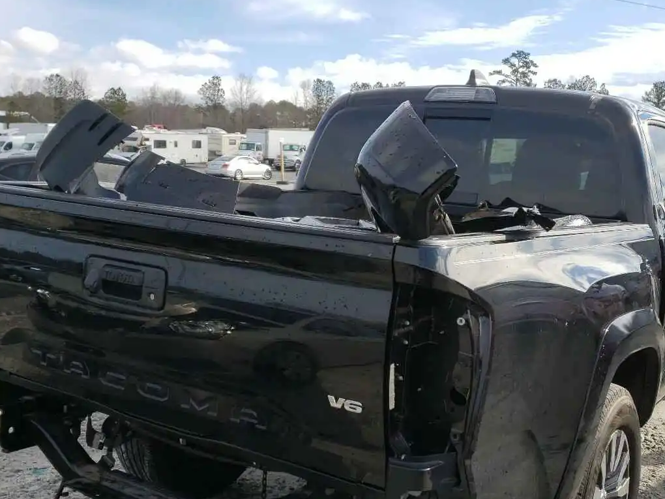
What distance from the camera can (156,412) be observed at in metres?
2.45

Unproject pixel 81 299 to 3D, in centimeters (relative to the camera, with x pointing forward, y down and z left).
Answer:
(257, 17, 84)

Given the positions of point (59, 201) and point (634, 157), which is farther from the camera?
point (634, 157)

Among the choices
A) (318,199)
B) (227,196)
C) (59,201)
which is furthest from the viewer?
(318,199)

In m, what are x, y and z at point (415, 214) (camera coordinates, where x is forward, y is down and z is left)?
(2.01, -0.09, -0.22)

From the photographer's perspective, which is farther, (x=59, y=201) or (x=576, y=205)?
(x=576, y=205)

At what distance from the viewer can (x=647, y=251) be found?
3.32 metres

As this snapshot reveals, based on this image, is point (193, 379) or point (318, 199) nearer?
point (193, 379)

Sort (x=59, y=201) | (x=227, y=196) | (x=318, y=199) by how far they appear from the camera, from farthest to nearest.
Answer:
1. (x=318, y=199)
2. (x=227, y=196)
3. (x=59, y=201)

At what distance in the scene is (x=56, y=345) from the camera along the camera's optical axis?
2.69 metres

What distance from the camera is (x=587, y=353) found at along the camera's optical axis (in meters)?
2.48

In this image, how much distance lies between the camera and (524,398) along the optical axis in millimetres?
2170

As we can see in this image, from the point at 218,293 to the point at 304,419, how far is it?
45 centimetres

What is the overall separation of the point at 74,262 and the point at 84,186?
70 cm

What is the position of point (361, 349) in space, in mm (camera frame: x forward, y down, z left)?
(2014, 266, -77)

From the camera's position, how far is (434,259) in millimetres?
1969

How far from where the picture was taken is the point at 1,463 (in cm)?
442

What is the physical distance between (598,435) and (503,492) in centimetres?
65

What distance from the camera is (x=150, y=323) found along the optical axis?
2.39 m

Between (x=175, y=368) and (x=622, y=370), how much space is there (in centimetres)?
187

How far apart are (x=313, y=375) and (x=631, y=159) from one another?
2.23 m

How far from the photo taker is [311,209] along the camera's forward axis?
402 cm

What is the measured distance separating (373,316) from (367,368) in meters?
0.14
